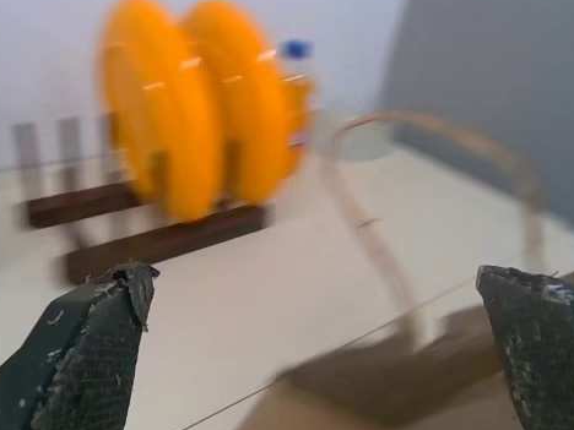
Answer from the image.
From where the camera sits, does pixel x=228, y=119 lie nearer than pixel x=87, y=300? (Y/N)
N
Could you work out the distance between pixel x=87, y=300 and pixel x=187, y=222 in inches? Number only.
14.2
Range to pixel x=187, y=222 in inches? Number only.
17.0
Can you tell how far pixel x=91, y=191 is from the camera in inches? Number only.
18.2
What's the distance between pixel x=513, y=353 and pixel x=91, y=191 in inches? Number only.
17.4
